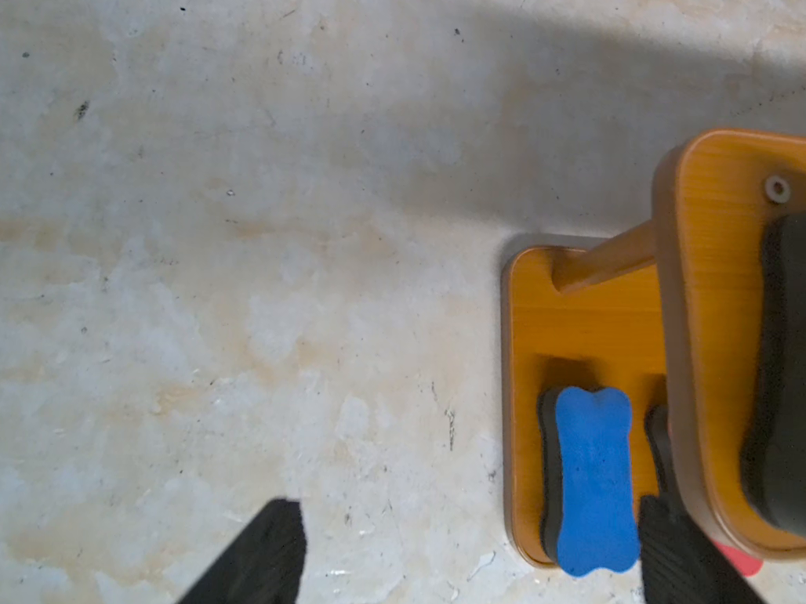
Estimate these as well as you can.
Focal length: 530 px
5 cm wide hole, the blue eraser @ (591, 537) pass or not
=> Yes.
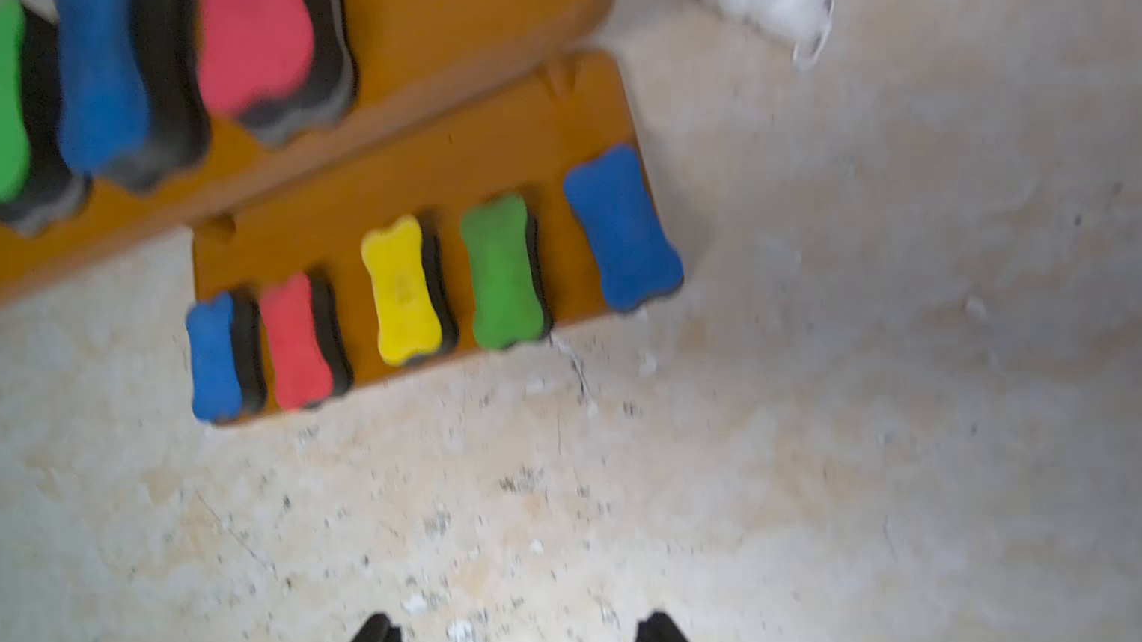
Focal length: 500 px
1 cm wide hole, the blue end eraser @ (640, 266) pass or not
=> No.
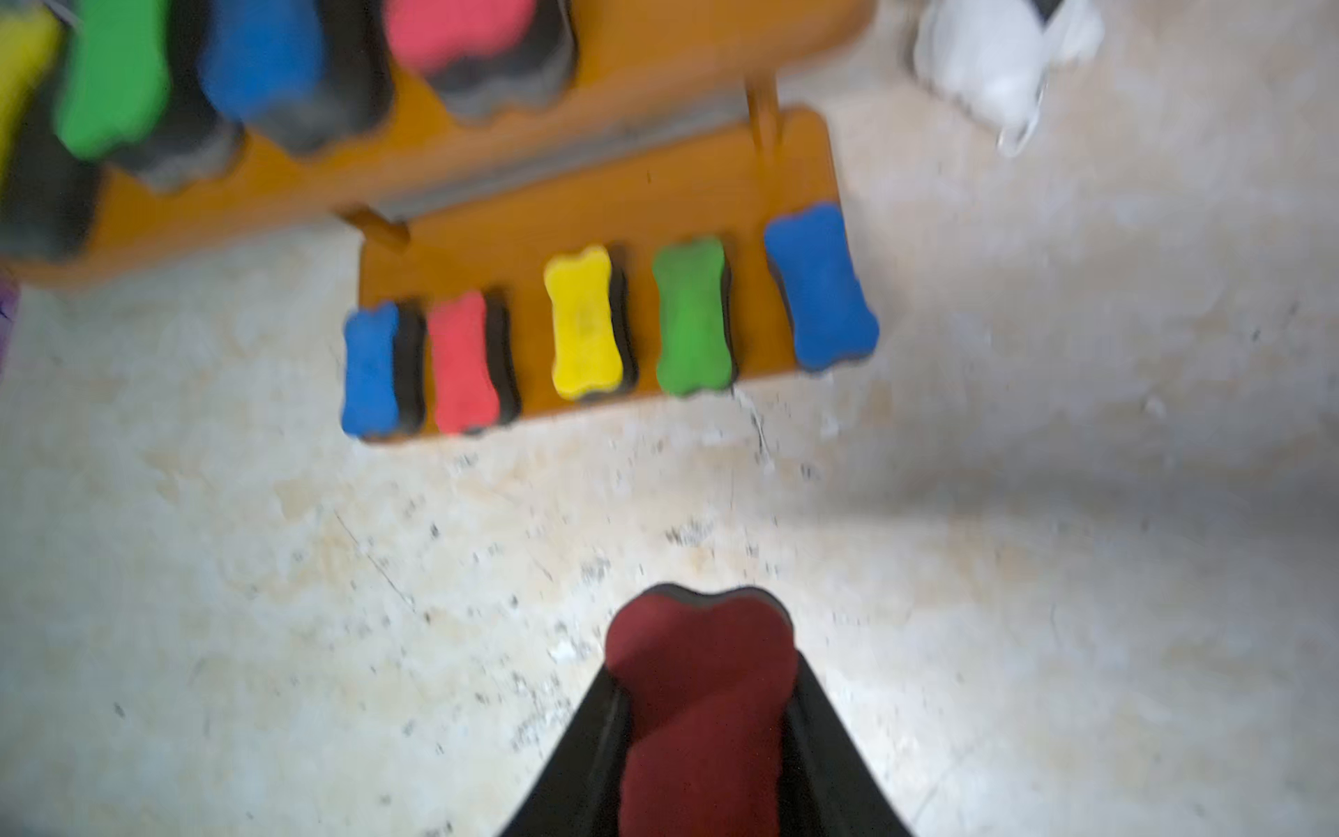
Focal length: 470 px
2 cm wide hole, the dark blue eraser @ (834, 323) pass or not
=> No.
